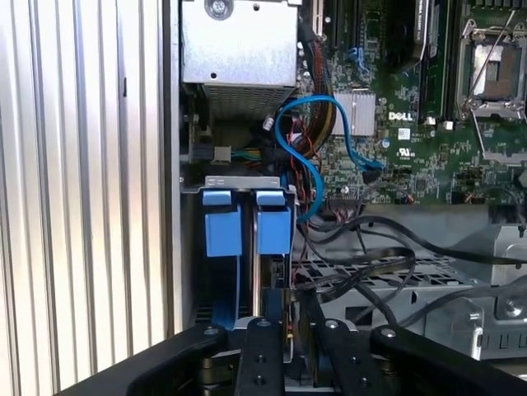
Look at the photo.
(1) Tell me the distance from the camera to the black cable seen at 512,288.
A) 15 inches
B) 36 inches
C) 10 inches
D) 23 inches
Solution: C
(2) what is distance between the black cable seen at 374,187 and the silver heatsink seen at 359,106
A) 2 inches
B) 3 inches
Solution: B
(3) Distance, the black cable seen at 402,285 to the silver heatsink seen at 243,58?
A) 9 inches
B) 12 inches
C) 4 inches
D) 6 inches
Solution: A
